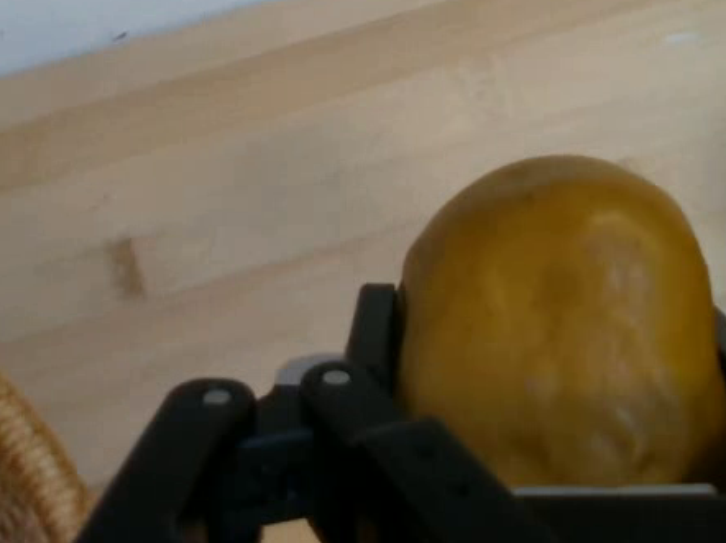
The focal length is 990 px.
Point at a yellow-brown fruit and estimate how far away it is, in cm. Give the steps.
Position in the image: (570, 325)
Edge pixels: (402, 323), (714, 318)
Size in pixels = sqrt((714 - 402)^2 + (323 - 318)^2) = 312 px
Actual size: about 4.7 cm
Depth = focal length * actual size / size in pixels = 990 * 4.7 / 312 = 14.9 cm
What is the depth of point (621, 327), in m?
0.14
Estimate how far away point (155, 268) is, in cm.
30.4
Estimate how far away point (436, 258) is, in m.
0.16
